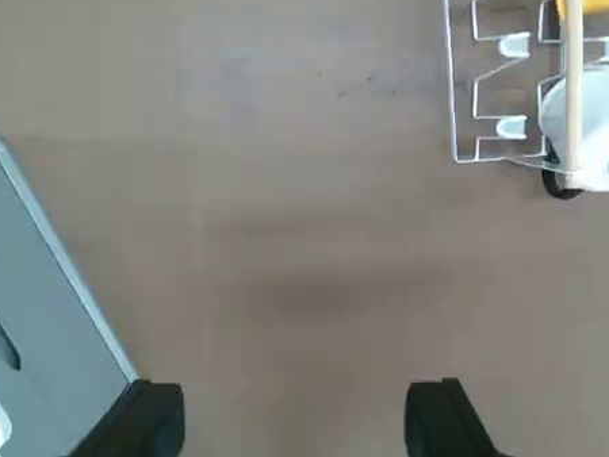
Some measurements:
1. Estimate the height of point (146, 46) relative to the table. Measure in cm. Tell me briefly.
It's 0.0 centimeters up.
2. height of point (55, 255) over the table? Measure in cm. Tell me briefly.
It's 1.7 centimeters up.
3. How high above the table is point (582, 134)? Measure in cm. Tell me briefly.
It's 15.0 centimeters up.
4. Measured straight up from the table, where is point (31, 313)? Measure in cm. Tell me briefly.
It's 10.6 centimeters up.
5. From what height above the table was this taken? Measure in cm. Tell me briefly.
It's 61.3 centimeters up.
